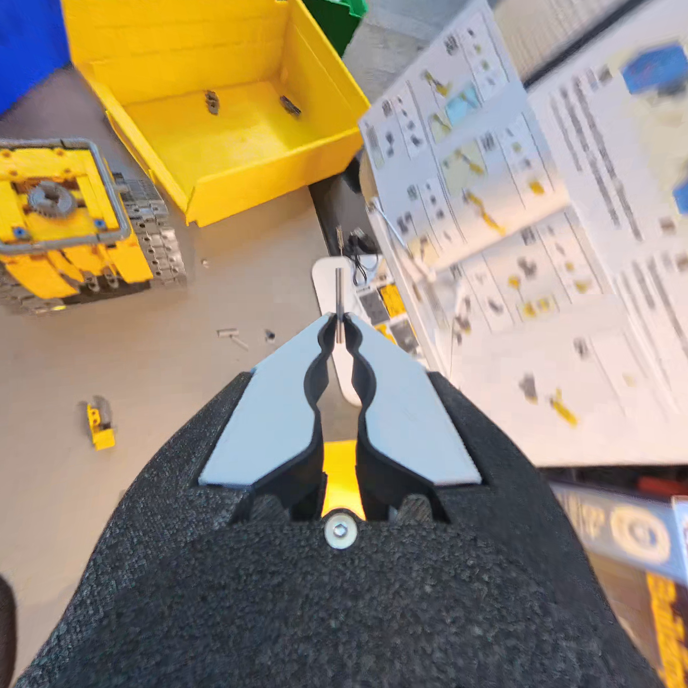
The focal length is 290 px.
> Looking at this photo, would you say the surface at 159,376 is nearer to the camera than the surface at 429,18? (yes/no)
yes
> If you measured straight from the surface at 686,139 to the surface at 653,558 with a ruler, what would you get? A rough figure will do.
35cm
> Measure the surface at 429,18 to the surface at 2,273, straight line. A rough figure will do.
289cm
> How much deeper does the surface at 335,410 sit in the image than the surface at 138,496? A rough figure will do.
34cm
